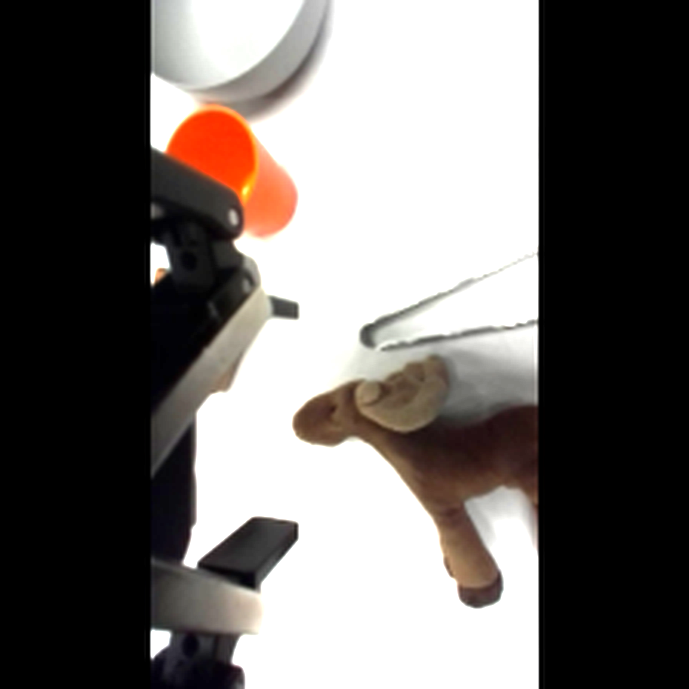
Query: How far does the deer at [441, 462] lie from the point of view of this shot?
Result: 10 inches
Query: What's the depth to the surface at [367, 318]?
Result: 12 inches
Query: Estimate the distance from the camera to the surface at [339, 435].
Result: 11 inches
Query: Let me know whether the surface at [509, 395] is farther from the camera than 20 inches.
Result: Nope
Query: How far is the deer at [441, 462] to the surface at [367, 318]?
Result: 5 inches
